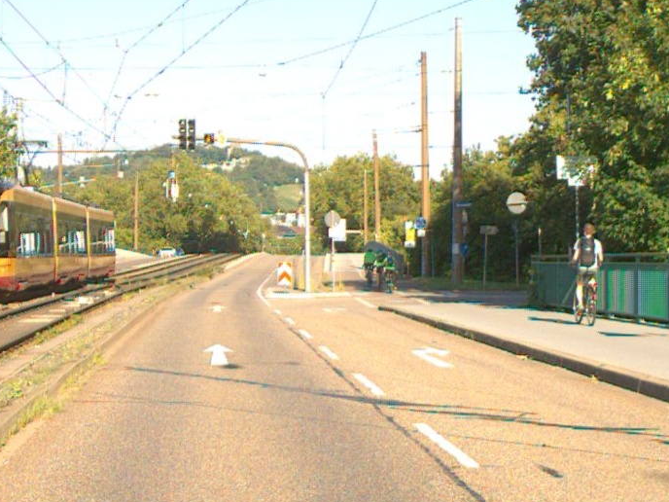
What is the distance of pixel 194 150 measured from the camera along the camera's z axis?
5787 cm

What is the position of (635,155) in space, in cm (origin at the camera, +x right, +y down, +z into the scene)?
(668, -203, 3531)

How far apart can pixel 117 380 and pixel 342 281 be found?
4244 centimetres

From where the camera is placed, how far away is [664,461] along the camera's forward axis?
11985 millimetres

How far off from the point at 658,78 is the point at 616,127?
133cm

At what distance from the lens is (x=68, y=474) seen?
1080cm

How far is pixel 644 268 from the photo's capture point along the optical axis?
31.6 m

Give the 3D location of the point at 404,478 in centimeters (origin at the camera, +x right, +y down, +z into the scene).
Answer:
(47, 149, 1089)

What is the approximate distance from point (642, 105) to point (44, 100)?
60.6ft

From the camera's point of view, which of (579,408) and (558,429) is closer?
(558,429)

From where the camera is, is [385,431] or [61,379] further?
[61,379]

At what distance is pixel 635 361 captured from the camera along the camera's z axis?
20.4 m

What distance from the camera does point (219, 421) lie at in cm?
1437

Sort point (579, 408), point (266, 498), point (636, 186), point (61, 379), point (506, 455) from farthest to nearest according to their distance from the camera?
point (636, 186) > point (61, 379) > point (579, 408) > point (506, 455) > point (266, 498)

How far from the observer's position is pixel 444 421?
47.9 feet

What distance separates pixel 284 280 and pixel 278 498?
46.7 m

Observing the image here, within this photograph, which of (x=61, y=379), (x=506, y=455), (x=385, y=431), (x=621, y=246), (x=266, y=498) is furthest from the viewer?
(x=621, y=246)

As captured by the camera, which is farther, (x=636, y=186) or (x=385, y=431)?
(x=636, y=186)

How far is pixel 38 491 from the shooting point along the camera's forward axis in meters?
10.1

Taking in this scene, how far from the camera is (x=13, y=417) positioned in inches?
522

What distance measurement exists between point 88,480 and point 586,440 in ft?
15.2

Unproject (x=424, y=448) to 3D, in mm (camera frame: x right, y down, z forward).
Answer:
(711, 1495, 12486)

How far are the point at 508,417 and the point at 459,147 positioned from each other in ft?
188
